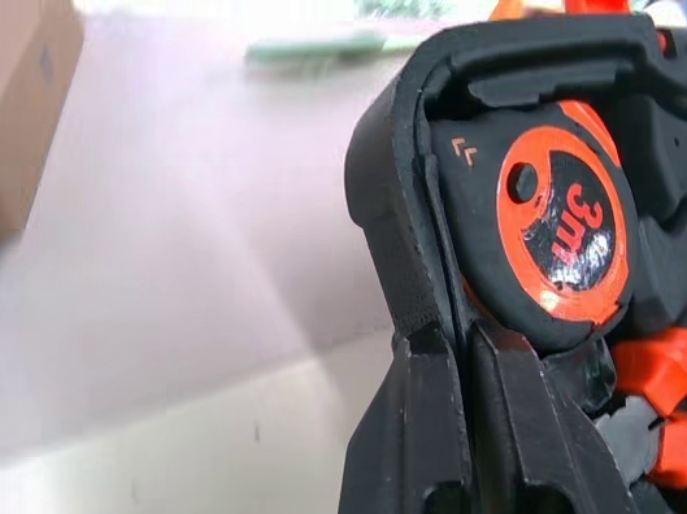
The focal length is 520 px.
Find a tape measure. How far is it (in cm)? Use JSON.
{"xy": [538, 201], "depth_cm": 11.5}
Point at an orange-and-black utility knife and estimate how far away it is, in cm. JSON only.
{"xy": [659, 366], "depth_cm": 13.8}
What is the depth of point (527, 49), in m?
0.121
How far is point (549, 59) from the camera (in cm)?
12.8
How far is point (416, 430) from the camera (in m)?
0.066
